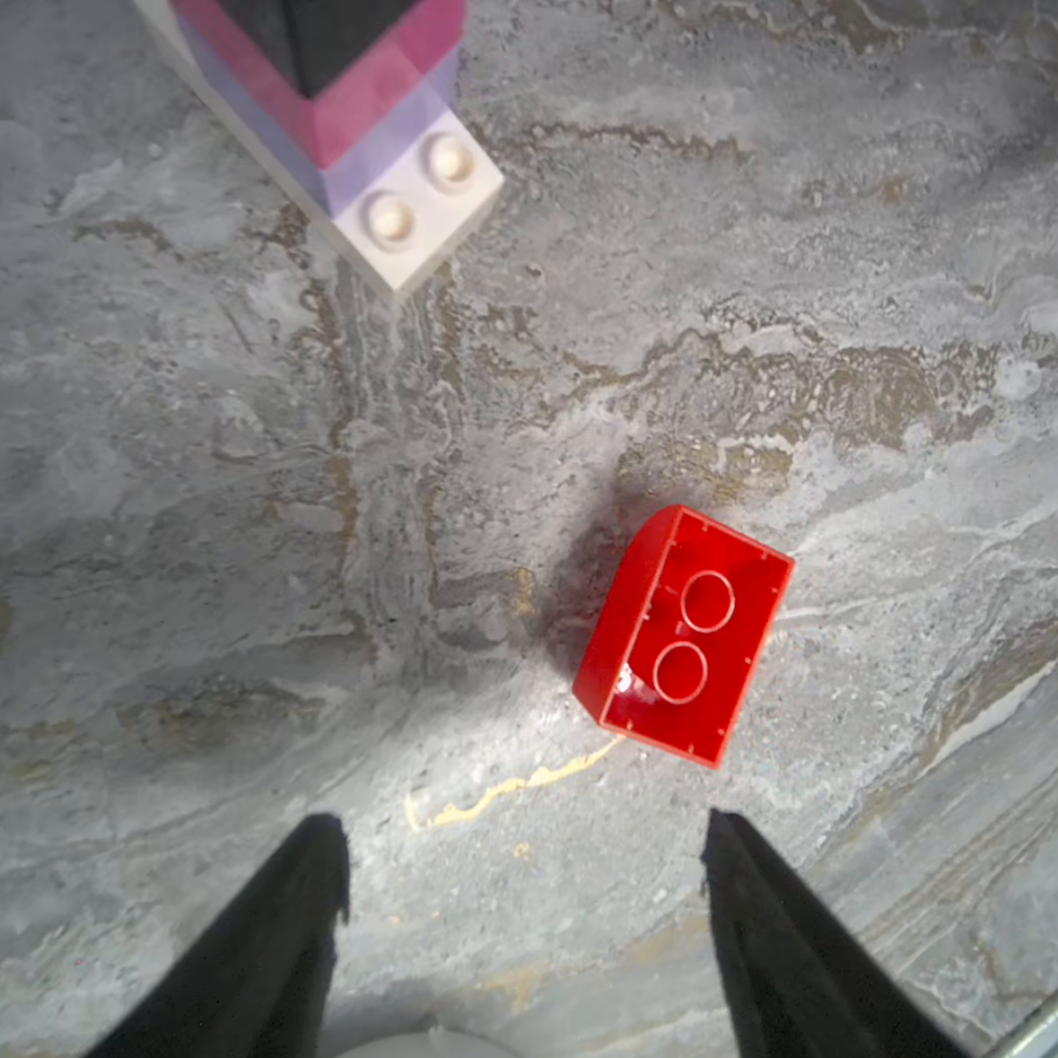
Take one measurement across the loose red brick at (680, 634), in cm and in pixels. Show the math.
Actual size ~ 4.8 cm
Edges: (640, 742), (722, 524)
Apparent size = sqrt((722 - 640)**2 + (742 - 524)**2) = 233 px
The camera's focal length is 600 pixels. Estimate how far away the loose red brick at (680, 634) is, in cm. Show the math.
Depth = focal length * actual size / apparent size = 600 * 4.8 / 233 = 12.4 cm
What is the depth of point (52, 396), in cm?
12.0
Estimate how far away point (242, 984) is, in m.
0.067
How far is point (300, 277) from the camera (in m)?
0.129
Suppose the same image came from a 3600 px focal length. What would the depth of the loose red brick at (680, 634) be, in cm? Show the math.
Depth = focal length * actual size / apparent size = 3600 * 4.8 / 233 = 74.2 cm
